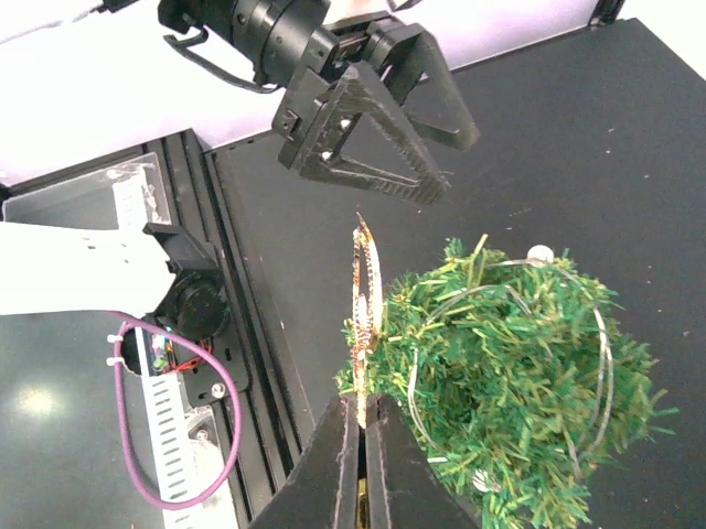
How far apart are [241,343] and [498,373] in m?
0.34

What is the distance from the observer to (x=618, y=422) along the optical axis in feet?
0.77

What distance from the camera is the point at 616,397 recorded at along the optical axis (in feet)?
0.78

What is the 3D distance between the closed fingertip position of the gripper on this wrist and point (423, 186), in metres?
0.15

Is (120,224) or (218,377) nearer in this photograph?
(218,377)

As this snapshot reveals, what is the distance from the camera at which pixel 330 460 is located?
0.07 metres

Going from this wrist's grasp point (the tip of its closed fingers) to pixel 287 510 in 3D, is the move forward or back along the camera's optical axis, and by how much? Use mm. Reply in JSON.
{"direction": "back", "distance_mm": 43}

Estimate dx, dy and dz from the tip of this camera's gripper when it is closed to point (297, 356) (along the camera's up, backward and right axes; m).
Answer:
(-0.071, -0.401, -0.062)

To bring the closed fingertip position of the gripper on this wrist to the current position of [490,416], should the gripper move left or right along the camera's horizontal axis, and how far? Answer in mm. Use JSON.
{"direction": "right", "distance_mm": 73}

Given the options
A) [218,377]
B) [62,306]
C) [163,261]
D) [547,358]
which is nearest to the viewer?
[547,358]

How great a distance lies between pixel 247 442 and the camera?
45.9 cm

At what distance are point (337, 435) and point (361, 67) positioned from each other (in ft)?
0.57

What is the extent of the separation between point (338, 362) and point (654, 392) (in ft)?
1.11

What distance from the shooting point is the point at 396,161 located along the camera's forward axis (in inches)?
23.89

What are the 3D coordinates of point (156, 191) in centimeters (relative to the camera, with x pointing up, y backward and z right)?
(10.6, -61.0, -27.3)

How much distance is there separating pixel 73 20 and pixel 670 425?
23.03 inches

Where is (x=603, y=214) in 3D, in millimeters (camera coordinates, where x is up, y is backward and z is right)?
(66, -547, 327)

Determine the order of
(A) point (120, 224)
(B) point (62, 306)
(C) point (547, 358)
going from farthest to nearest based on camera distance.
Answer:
(A) point (120, 224) → (B) point (62, 306) → (C) point (547, 358)

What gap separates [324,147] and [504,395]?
15.7 cm

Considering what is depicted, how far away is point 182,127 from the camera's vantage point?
25.69 inches

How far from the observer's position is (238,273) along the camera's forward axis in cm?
55.4

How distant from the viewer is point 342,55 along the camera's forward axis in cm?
22.5

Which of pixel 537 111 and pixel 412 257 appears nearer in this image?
pixel 412 257

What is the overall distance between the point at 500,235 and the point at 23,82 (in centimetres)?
61.4

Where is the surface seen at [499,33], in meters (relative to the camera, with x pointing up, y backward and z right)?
(0.387, -0.712, 0.251)

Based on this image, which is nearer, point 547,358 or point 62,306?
point 547,358

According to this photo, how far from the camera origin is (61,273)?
300 mm
